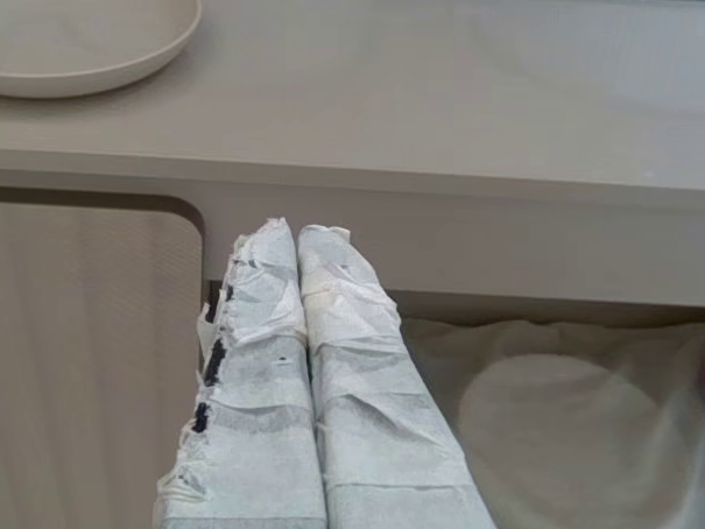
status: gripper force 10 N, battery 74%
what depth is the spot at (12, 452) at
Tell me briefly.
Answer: About 588 mm from the camera.
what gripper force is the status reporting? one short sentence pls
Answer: The gripper force is 10 N.
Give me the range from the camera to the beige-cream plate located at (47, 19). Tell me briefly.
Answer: 518 mm, roughly.
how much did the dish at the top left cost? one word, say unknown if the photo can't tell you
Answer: Unknown
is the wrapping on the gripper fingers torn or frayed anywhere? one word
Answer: Yes
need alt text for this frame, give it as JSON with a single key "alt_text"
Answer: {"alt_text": "Two gripper fingers wrapped in worn pale tape, pointing toward a light-coloured surface with a shallow round dish at the top left"}
